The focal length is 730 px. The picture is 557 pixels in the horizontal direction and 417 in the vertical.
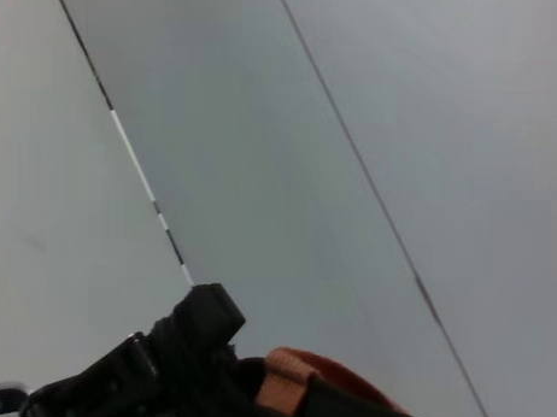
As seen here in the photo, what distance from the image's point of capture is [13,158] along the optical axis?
0.92 meters

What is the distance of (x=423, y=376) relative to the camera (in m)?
0.71

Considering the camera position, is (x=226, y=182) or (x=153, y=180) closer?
(x=226, y=182)

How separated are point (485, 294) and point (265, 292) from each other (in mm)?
301

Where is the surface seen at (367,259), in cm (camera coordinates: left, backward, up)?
(-8.6, -71.4, -5.0)

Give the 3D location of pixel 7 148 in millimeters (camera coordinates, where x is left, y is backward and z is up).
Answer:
(343, -917, 76)

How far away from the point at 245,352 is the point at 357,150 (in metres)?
0.37

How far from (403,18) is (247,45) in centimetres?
20.0

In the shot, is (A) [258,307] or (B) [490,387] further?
(A) [258,307]

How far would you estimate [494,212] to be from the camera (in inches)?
23.20

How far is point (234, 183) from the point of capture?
32.89 inches

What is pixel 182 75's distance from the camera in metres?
0.84

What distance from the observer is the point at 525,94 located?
1.761ft

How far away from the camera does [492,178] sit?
0.58 meters

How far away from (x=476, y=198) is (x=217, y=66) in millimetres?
330

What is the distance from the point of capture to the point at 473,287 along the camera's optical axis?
2.068 feet

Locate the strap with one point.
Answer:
(285, 375)

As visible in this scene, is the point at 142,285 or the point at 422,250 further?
the point at 142,285
